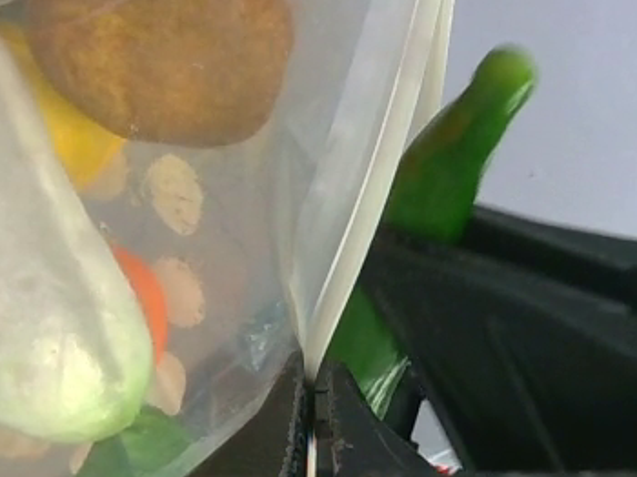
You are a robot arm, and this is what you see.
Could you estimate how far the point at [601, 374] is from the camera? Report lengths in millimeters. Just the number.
158
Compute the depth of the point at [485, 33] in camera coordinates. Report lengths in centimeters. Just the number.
75
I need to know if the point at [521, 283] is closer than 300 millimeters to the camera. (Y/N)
Y
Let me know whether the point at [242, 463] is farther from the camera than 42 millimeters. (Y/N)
Y
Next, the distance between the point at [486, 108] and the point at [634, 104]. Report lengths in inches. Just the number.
25
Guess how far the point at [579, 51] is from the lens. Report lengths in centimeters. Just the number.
71
